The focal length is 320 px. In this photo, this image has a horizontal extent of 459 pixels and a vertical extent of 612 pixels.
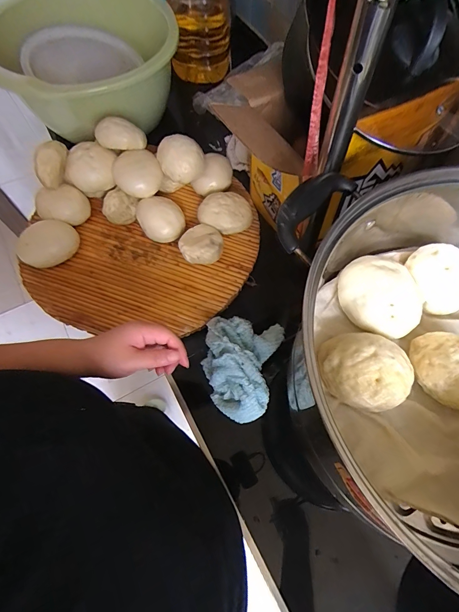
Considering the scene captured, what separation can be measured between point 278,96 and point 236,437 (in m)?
0.902

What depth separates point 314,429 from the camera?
1.367 feet

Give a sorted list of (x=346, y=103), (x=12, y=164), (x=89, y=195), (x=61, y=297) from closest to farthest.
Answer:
(x=346, y=103), (x=61, y=297), (x=89, y=195), (x=12, y=164)

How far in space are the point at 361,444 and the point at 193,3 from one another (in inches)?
38.79

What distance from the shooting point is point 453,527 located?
0.284 meters

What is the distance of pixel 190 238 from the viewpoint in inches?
23.49

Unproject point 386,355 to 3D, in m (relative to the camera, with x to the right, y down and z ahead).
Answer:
(0.156, 0.049, 0.311)

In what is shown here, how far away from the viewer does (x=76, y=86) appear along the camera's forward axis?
0.607 metres

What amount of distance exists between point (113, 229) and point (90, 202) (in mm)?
89

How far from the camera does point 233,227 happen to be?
2.016 ft

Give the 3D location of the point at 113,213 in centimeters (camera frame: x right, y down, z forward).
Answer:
(-21.7, -17.4, 63.8)

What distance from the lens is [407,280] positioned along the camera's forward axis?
360 mm

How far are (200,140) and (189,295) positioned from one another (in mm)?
441

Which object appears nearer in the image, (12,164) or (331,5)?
(331,5)

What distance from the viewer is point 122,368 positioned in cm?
36.3

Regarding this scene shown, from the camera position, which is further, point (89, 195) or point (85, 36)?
point (85, 36)

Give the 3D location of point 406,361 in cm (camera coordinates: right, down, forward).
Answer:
(18.1, 5.6, 31.8)

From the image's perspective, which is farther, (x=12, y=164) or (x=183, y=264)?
(x=12, y=164)

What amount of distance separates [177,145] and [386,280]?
0.449 m

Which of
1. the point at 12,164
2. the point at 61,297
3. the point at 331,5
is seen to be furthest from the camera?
the point at 12,164

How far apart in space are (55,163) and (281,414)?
0.622 m

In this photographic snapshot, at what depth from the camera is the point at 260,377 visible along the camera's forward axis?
504mm

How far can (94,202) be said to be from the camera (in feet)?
2.270
